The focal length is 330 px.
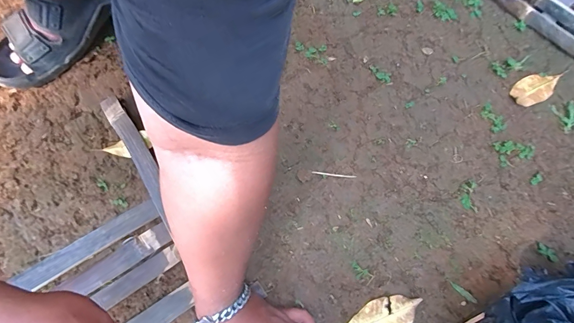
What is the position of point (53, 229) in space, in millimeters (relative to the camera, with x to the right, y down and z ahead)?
(-308, 90, 455)

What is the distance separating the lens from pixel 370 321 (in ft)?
1.346

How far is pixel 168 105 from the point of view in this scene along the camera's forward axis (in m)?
0.189

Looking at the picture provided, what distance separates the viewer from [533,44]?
582 mm

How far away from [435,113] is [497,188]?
14.9 centimetres

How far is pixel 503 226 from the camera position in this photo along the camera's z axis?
18.18 inches

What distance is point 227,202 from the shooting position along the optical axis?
9.49 inches

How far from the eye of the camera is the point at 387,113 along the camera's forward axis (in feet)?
1.755

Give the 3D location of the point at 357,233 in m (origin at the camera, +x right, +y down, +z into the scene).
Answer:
(0.100, 0.101, 0.458)

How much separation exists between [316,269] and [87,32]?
52.0 centimetres

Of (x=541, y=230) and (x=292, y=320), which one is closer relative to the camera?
(x=292, y=320)

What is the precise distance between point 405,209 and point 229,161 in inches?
12.96

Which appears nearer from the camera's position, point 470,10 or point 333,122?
point 333,122

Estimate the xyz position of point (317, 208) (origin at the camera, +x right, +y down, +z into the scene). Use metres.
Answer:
(0.044, 0.066, 0.471)

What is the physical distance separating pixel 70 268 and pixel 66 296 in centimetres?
16.6

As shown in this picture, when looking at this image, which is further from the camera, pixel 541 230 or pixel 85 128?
pixel 85 128

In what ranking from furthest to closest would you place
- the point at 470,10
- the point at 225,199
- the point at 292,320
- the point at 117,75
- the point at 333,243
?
the point at 470,10, the point at 117,75, the point at 333,243, the point at 292,320, the point at 225,199

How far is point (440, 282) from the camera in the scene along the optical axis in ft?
1.419

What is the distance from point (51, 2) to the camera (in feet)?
1.646

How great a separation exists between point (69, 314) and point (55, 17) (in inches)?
17.56

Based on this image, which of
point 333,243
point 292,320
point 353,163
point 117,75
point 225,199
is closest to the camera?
point 225,199

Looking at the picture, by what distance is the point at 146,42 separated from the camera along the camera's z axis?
0.169m

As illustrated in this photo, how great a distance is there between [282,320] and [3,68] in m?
0.563
